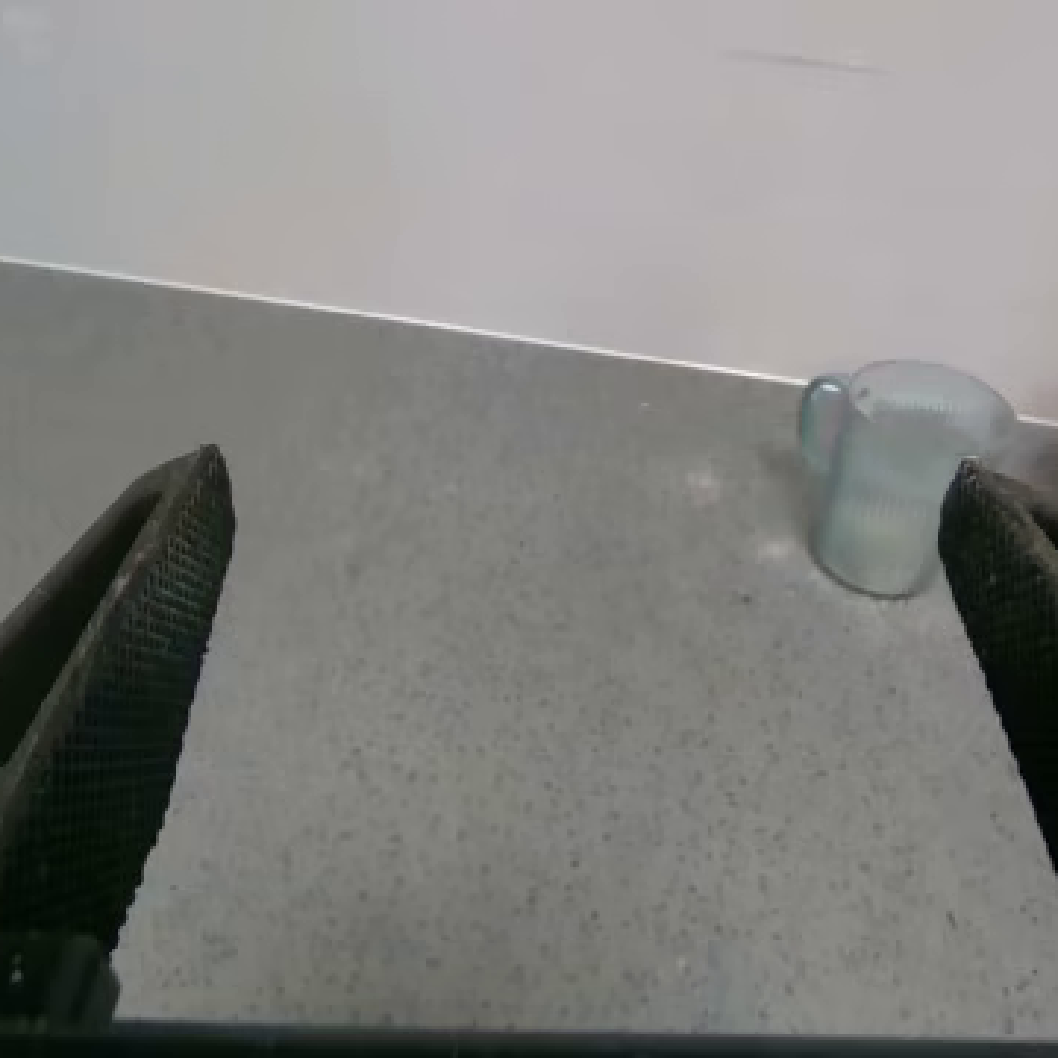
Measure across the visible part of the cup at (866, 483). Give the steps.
Real size ≈ 12.3 cm
Opposite edges: (823, 564), (931, 366)
Size in the image = √((931 − 823)² + (564 − 366)²) = 226 px
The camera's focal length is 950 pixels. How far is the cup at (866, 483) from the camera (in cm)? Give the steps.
Distance = focal length × real size ÷ size in the image = 950 × 12.3 ÷ 226 = 51.7 cm
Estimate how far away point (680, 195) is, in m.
0.644
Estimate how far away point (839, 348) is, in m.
0.677
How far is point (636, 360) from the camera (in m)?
0.719
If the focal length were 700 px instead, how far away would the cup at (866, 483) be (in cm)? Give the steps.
Distance = focal length × real size ÷ size in the image = 700 × 12.3 ÷ 226 = 38.1 cm
